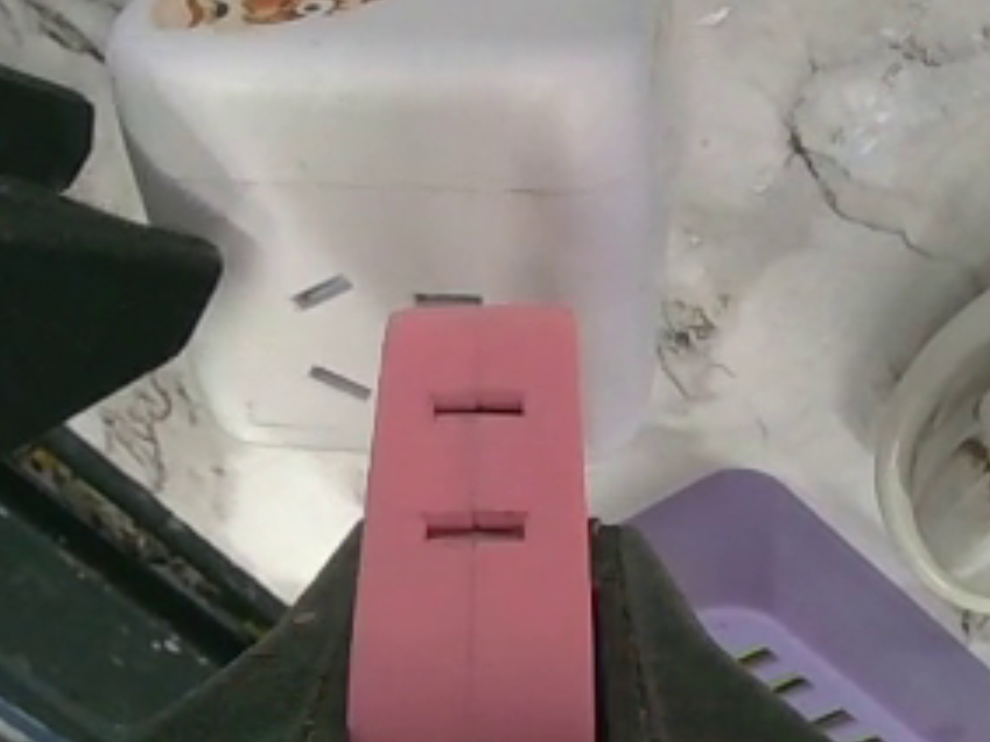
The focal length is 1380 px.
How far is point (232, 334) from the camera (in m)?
0.159
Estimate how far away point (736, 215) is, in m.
0.209
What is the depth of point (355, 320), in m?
0.155
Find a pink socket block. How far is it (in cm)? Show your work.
Position in the image: (474, 610)
Opposite edges: (351, 719), (592, 719)
Apparent span = 592 − 351 = 241 px
True span ≈ 1.6 cm
Depth = focal length × true span ÷ apparent span = 1380 × 1.6 ÷ 241 = 9.2 cm
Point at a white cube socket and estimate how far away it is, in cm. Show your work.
Position in the image: (390, 57)
Opposite edges: (126, 142), (654, 148)
Apparent span = √((654 − 126)² + (148 − 142)²) = 528 px
True span ≈ 5.5 cm
Depth = focal length × true span ÷ apparent span = 1380 × 5.5 ÷ 528 = 14.4 cm
